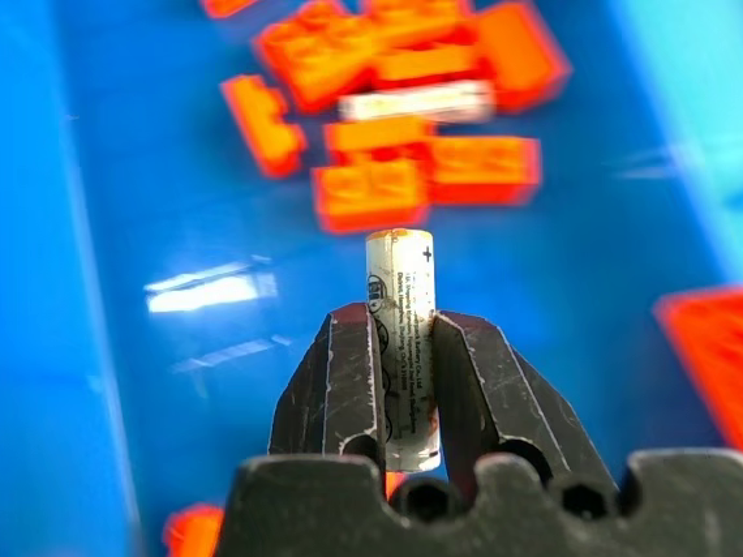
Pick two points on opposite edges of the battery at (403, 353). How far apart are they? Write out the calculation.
Physical size ≈ 5.1 cm
Edge pixels: (399, 229), (407, 469)
Size in the image = √((407 − 399)² + (469 − 229)²) = 240 px
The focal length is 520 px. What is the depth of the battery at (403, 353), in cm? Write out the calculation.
Distance = focal length × physical size / size in the image = 520 × 5.1 / 240 = 11.1 cm
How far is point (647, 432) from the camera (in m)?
0.150
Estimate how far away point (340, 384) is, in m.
0.075
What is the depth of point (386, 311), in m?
0.110
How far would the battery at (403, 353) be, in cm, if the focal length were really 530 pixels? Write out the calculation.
Distance = focal length × physical size / size in the image = 530 × 5.1 / 240 = 11.3 cm
